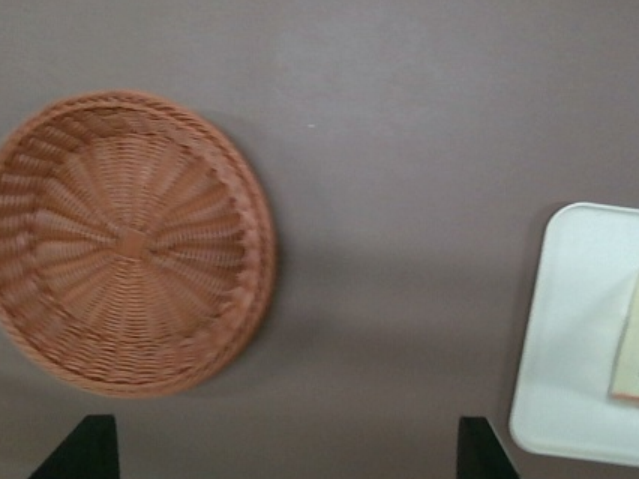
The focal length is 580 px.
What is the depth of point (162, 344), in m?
0.599
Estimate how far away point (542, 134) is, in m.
0.567
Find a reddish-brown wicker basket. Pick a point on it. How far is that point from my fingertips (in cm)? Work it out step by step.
Where the fingertips would meet: at (292, 425), depth ≈ 16.3 cm
Reddish-brown wicker basket: at (123, 231), depth ≈ 58.6 cm
Ahead = object depth - fingertip depth = 58.6 - 16.3 = 42.3 cm
Right of the fingertips ≈ -20.1 cm
Down from the fingertips ≈ -6.0 cm
Total distance = √(ahead² + right² + down²) = √(42.3² + (-20.1)² + (-6.0)²) = 47.2 cm
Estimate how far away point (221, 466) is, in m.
0.636
